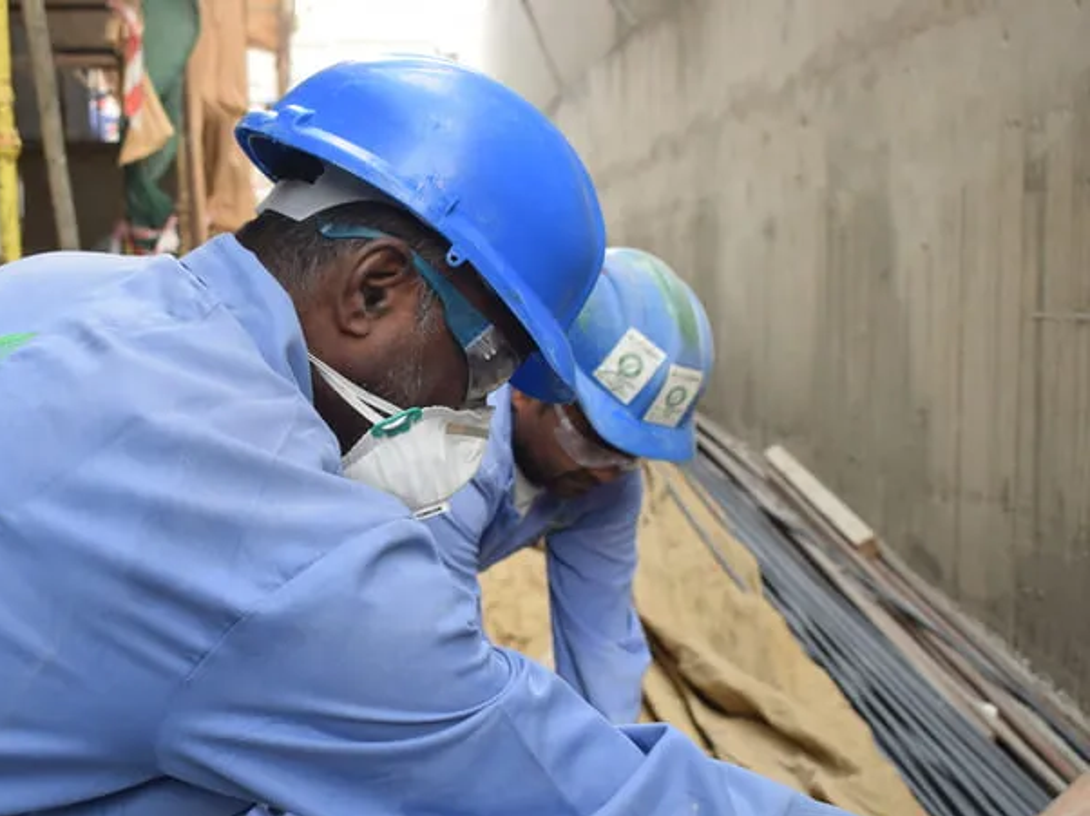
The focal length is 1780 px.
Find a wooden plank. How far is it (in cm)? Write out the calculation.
Pixel: (824, 502)
Endpoints: (768, 449), (877, 552)
Size in the image = √((877 - 768)² + (552 - 449)²) = 150 px
True size ≈ 27.5 cm
Distance = focal length · true size / size in the image = 1780 · 27.5 / 150 = 326.3 cm
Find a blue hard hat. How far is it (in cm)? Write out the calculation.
Pixel: (453, 176)
Endpoints: (301, 82), (598, 270)
Size in the image = √((598 - 301)² + (270 - 82)²) = 352 px
True size ≈ 24.4 cm
Distance = focal length · true size / size in the image = 1780 · 24.4 / 352 = 123.4 cm
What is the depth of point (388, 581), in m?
1.098
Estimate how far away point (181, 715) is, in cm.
108.7
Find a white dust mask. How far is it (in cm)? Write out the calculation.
Pixel: (411, 445)
Endpoints: (310, 362), (473, 474)
Size in the image = √((473 - 310)² + (474 - 362)²) = 198 px
True size ≈ 14.3 cm
Distance = focal length · true size / size in the image = 1780 · 14.3 / 198 = 128.6 cm
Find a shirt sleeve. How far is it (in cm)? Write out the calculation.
Pixel: (600, 603)
Endpoints: (600, 489), (603, 715)
Size in the image = √((603 - 600)² + (715 - 489)²) = 226 px
True size ≈ 25.6 cm
Distance = focal length · true size / size in the image = 1780 · 25.6 / 226 = 201.6 cm
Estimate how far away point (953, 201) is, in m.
2.755
